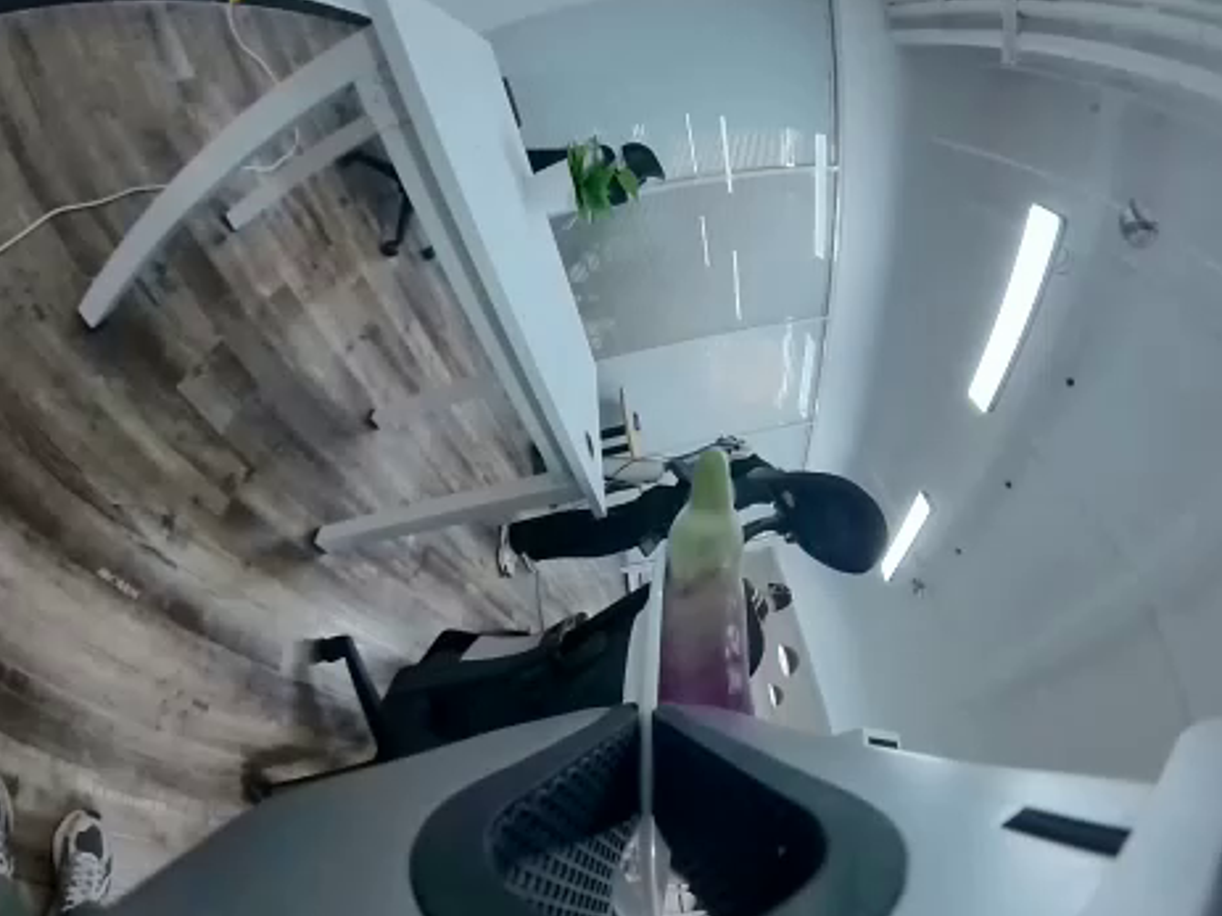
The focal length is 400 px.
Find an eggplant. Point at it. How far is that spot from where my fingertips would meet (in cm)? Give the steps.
Where the fingertips would meet: at (662, 694), depth ≈ 11.0 cm
Eggplant: at (703, 592), depth ≈ 13.0 cm
Forward = object depth - fingertip depth = 13.0 - 11.0 = 2.0 cm
Right of the fingertips ≈ 1.5 cm
Down from the fingertips ≈ -2.6 cm
Straight-line distance = sqrt(forward^2 + right^2 + down^2) = sqrt(2.0^2 + 1.5^2 + (-2.6)^2) = 3.6 cm
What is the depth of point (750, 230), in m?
2.217
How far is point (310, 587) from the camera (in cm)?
83.8
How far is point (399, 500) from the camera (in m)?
1.285
